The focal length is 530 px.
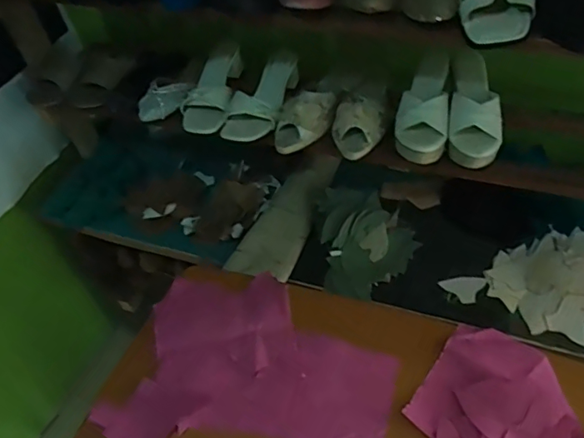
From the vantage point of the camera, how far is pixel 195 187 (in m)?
1.213

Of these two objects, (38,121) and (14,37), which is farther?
(38,121)

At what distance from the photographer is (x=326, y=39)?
105.5cm

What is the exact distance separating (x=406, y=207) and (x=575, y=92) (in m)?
0.353

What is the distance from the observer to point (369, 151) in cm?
85.9

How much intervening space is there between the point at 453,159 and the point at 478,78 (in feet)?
0.531

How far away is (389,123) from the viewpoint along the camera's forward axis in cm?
88.6

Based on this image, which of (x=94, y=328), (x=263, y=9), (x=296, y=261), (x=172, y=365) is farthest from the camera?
(x=94, y=328)

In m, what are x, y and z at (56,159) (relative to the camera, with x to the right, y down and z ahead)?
(-0.567, -0.143, 1.267)

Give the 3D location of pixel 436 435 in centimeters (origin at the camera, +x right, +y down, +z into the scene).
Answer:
(19.4, 29.1, 70.7)

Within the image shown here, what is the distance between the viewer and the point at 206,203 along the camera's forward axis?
1173mm

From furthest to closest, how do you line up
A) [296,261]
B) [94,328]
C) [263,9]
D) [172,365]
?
[94,328] → [296,261] → [172,365] → [263,9]

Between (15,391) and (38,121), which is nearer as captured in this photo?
(38,121)

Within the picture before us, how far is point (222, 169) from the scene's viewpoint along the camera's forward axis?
1.220 m

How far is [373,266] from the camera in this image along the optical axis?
988 mm

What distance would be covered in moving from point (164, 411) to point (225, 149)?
63.8cm

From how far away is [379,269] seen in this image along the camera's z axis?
98.7 cm

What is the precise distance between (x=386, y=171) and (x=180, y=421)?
0.672 m

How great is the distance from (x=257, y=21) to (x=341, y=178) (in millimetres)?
496

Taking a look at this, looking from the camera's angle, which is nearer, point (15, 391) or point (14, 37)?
point (14, 37)

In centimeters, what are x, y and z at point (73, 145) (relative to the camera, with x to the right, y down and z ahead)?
(-53.4, -18.0, 128.9)

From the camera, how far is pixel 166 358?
0.810 metres

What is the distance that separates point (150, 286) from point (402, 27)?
1.060 metres
